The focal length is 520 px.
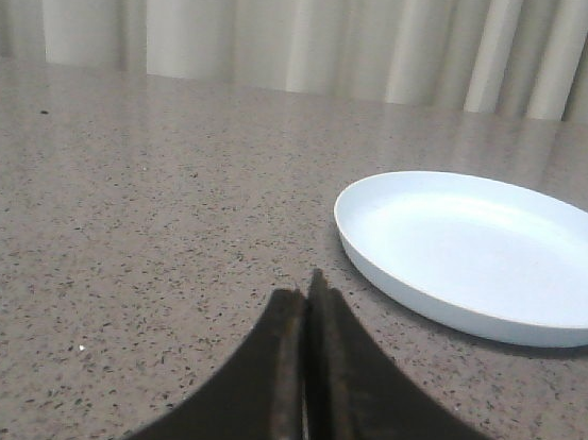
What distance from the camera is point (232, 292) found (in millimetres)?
262

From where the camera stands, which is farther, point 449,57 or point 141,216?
point 449,57

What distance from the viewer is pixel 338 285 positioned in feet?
0.911

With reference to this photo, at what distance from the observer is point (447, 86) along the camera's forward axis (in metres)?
0.692

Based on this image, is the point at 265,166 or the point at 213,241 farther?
the point at 265,166

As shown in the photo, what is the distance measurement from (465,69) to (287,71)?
0.234 metres

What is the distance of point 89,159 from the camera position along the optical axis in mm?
399

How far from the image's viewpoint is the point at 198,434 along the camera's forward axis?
6.5cm

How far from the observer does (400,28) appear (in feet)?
2.137

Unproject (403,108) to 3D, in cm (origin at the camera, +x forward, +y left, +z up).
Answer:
(66.7, -14.1, 14.3)

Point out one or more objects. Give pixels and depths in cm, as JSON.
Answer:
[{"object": "plate", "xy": [489, 255], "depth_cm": 32.5}]

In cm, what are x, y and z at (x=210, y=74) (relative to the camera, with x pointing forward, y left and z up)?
(68.7, 11.0, 19.1)

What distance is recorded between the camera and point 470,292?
28.5 centimetres

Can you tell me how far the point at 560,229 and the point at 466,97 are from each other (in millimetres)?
378

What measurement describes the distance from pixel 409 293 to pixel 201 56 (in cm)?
51.7

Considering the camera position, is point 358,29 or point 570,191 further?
point 358,29

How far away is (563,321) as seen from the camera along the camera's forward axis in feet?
0.879

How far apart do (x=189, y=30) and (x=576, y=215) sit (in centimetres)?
50.0
